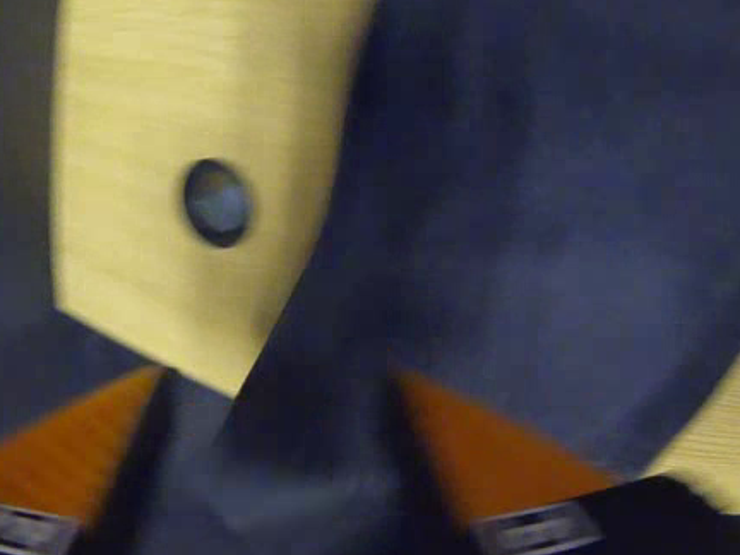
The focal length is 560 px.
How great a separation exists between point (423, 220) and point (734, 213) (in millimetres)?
138

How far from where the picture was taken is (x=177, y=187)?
0.947ft

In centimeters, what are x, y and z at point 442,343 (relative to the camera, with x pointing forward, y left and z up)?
(26.5, -3.6, -3.7)

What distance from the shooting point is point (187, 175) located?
11.11 inches

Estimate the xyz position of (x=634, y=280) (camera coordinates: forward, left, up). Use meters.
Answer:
(0.218, -0.114, -0.007)

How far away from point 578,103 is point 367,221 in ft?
0.368

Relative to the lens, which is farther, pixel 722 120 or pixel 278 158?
pixel 278 158

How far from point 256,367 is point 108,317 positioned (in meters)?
0.126

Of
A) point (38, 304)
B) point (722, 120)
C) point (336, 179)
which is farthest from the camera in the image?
point (38, 304)

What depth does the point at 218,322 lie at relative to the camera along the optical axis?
31.7 centimetres

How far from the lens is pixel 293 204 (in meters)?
0.265

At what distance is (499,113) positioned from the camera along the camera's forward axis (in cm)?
21.2

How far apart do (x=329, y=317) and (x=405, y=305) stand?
43 millimetres

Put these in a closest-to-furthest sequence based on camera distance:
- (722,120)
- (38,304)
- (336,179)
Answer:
(722,120)
(336,179)
(38,304)

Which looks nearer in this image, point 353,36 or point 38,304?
point 353,36

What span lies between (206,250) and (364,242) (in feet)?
0.317

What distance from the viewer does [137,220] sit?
310 millimetres

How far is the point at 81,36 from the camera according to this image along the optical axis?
0.885ft

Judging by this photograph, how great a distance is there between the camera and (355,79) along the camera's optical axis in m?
0.227

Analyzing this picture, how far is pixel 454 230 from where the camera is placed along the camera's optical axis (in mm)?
240

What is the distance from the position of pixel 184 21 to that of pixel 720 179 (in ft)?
0.890

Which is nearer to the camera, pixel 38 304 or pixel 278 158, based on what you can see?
pixel 278 158

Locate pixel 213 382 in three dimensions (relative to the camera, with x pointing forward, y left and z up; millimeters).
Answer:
(340, 97, -81)
